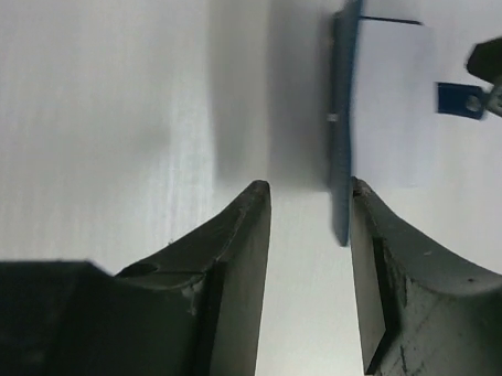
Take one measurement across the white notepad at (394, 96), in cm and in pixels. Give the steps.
Actual size ≈ 10.7 cm
Opposite edges: (394, 21), (394, 186)
Size in pixels = 186 − 21 = 165 px
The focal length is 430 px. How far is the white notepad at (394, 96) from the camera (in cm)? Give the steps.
Depth = focal length × actual size ÷ size in pixels = 430 × 10.7 ÷ 165 = 27.9 cm
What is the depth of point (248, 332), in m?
0.086
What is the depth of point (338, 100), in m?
0.240
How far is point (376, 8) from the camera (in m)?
0.261
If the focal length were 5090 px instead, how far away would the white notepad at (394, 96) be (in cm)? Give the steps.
Depth = focal length × actual size ÷ size in pixels = 5090 × 10.7 ÷ 165 = 330.1 cm
